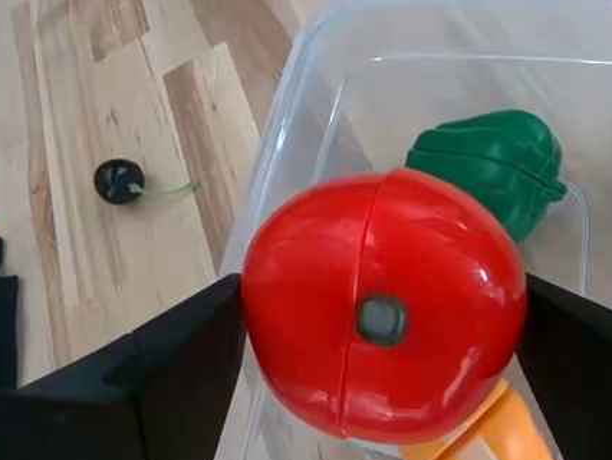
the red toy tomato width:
0.054 metres
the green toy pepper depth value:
0.157 metres
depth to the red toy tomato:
0.080 metres
